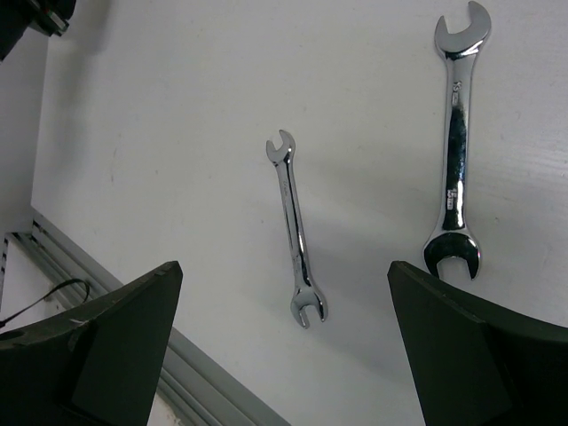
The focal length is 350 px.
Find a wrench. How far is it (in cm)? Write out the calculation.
Pixel: (450, 240)
Endpoints: (452, 256), (461, 32)
Apparent span = sqrt((461 - 452)^2 + (256 - 32)^2) = 224 px
True span ≈ 13.0 cm
Distance from the camera = focal length * true span / apparent span = 350 * 13.0 / 224 = 20.3 cm
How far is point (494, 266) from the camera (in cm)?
19.1
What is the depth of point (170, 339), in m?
0.38
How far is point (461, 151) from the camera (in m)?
0.20
